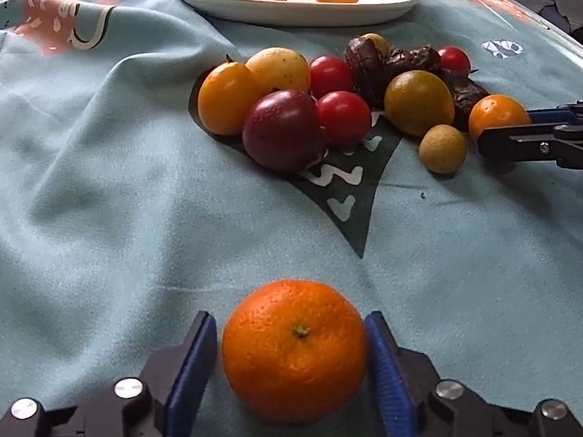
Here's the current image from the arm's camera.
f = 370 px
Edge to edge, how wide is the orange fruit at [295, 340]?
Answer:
4.1 cm
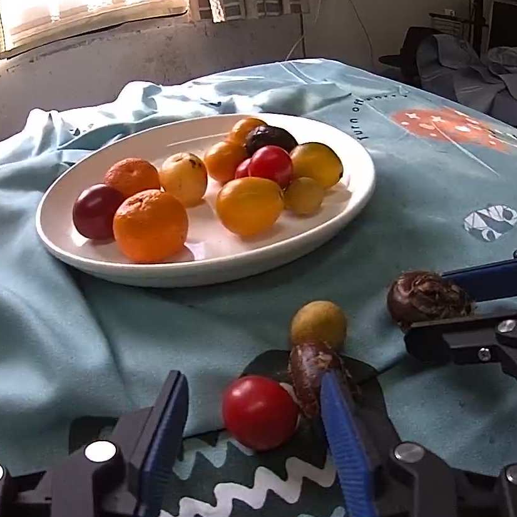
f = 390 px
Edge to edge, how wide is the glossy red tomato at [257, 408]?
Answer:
3.1 cm
